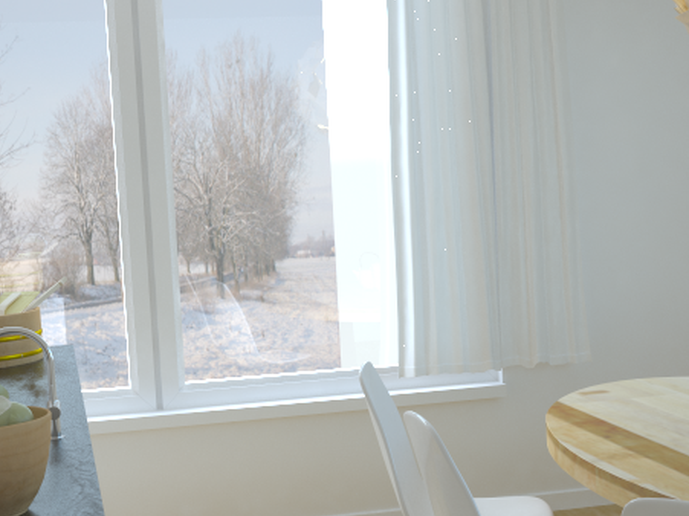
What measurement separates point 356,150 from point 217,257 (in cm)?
69

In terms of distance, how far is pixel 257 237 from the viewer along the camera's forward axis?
5.27 metres

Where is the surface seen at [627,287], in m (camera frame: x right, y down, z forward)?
(1.16, 0.12, 5.52)

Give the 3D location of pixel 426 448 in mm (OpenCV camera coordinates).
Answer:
(172, 397, 2809)

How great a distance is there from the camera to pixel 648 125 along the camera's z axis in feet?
18.0

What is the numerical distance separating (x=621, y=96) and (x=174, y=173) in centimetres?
182

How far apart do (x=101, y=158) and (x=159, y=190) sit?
247 mm

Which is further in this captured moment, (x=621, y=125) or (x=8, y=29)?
(x=621, y=125)

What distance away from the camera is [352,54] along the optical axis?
5.32 metres

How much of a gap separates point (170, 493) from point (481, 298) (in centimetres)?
141

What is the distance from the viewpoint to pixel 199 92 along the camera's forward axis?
519 cm

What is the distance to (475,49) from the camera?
5234 mm

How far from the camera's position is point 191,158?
5.20 m

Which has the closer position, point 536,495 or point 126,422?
point 126,422

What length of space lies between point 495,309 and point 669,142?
3.40 ft

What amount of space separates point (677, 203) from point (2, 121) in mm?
2699

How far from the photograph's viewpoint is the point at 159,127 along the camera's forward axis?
514 centimetres

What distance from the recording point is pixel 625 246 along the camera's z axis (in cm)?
551

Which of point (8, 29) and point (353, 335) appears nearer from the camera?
point (8, 29)

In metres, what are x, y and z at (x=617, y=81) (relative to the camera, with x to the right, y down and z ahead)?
(1.11, -0.71, 5.46)

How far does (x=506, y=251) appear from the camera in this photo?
5.31 m
